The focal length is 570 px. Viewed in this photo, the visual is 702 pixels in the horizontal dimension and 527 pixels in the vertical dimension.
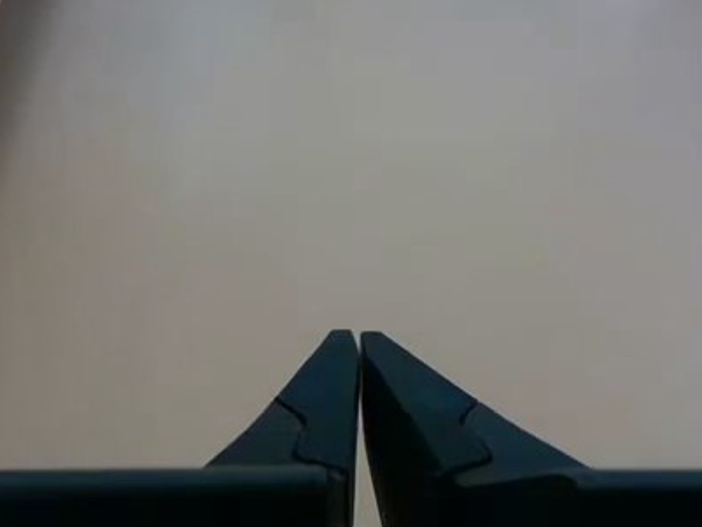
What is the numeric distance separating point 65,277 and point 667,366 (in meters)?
0.217

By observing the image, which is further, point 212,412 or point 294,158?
point 294,158

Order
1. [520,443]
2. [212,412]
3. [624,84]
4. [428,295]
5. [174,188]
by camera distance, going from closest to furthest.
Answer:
[520,443]
[212,412]
[428,295]
[174,188]
[624,84]

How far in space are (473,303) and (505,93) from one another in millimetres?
126

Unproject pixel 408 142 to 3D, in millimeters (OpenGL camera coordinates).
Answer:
(26, 55, -261)

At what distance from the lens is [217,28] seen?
31.6cm

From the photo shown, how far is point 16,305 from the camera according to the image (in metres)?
0.202

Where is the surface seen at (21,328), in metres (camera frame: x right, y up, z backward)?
(-0.120, -0.024, -0.196)

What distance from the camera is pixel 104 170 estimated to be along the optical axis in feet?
0.806

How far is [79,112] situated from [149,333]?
13.9 cm

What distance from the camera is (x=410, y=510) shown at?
0.072 m

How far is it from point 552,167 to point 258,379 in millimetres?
157

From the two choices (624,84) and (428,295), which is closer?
(428,295)

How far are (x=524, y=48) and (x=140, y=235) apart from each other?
0.221m

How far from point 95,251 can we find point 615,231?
0.206m

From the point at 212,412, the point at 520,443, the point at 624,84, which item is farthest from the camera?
the point at 624,84

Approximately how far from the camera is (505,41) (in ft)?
1.022

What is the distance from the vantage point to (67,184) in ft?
0.790

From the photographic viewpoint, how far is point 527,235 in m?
0.229

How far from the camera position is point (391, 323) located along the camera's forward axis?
0.666 ft

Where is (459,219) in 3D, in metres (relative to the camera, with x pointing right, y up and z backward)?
(0.043, 0.018, -0.234)

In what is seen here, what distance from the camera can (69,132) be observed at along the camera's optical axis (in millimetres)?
261

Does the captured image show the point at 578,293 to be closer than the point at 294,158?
Yes
